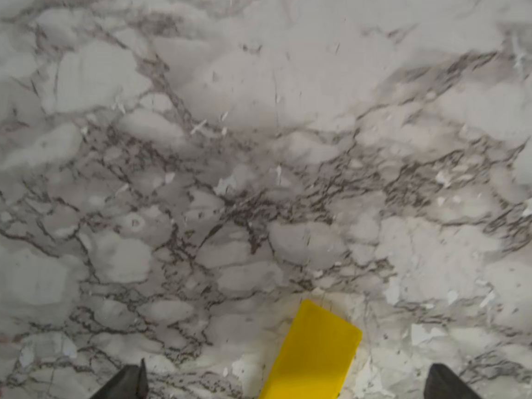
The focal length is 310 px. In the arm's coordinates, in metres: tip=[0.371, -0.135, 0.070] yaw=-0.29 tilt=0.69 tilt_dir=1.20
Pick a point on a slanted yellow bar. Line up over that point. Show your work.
Slanted yellow bar: at (303, 394)
Going straight down, the gripper lands at: (270, 338)
Offset right in the image ≈ 0.014 m
Offset up in the image ≈ -0.020 m
Image right, in the arm's axes = (cos(yaw), sin(yaw)) = (cos(-0.29), sin(-0.29)) = (0.958, -0.286)
Image up, in the arm's axes = (-sin(yaw), cos(yaw)) = (0.286, 0.958)
Move = offset right × image right + offset up × image up = 0.014 × (0.958, -0.286) + (-0.020) × (0.286, 0.958) = (0.008, -0.023) m
Goal = tip + move = (0.371, -0.135) + (0.008, -0.023) = (0.379, -0.158) m
Length of the move = √(0.008² + (-0.023)²) = 0.024 m
Lined up before moving (within 0.02 m)? 0.024 ≥ 0.02, so no
